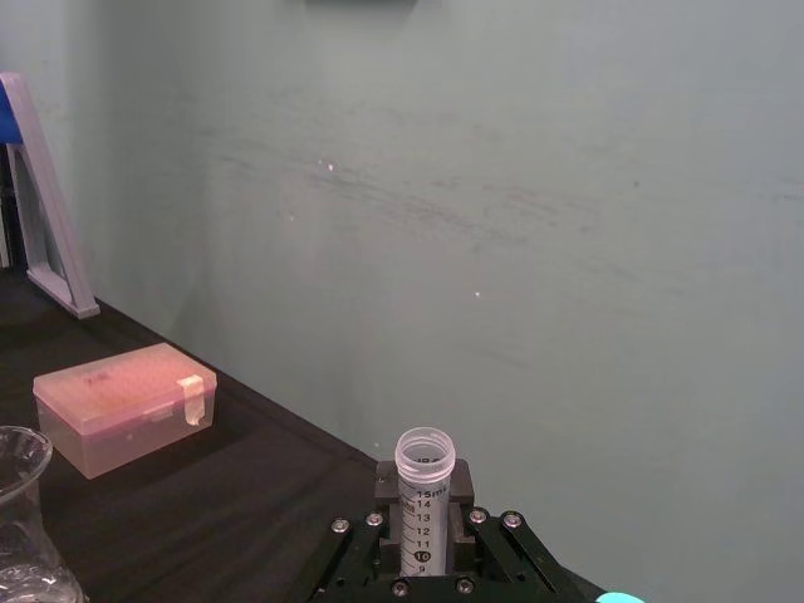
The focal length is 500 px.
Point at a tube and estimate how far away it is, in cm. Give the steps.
Pixel: (422, 495)
Endpoints: (400, 501), (449, 501)
Apparent size = 449 - 400 = 49 px
Physical size ~ 1.4 cm
Depth = focal length * physical size / apparent size = 500 * 1.4 / 49 = 14.3 cm
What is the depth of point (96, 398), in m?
0.38
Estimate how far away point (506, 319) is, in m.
0.73
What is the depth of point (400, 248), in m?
0.80
